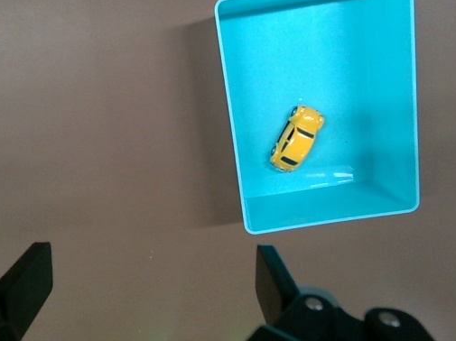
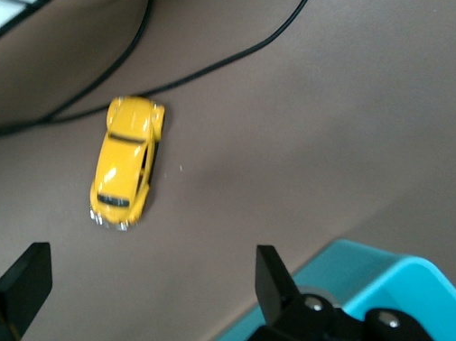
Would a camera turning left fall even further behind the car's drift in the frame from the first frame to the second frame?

No

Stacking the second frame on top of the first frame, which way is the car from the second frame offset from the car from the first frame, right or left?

Left

